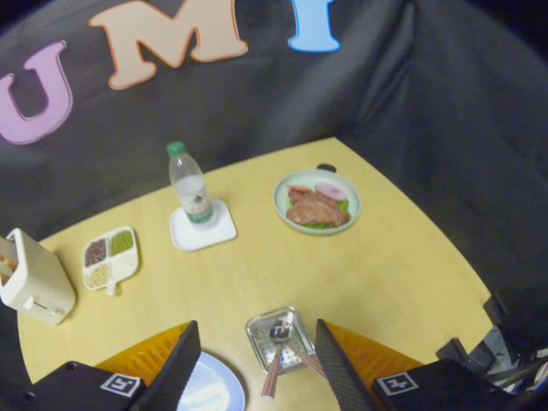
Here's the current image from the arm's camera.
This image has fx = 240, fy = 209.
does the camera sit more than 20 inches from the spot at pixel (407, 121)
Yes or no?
yes
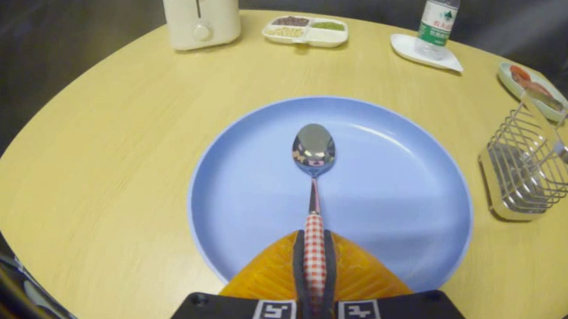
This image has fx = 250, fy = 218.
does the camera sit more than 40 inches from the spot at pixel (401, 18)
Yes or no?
no
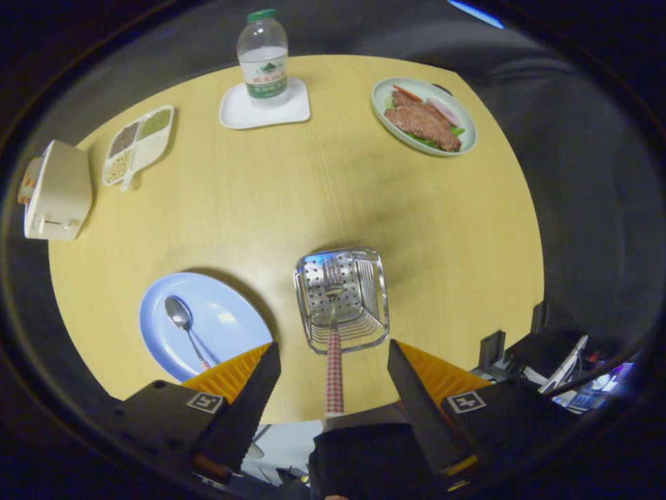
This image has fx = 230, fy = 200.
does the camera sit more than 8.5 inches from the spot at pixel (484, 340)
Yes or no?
yes
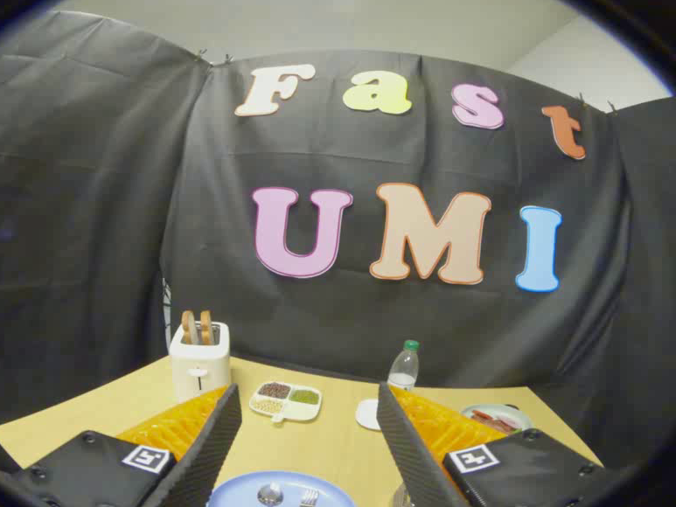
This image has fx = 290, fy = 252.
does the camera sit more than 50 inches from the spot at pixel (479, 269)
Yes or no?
no
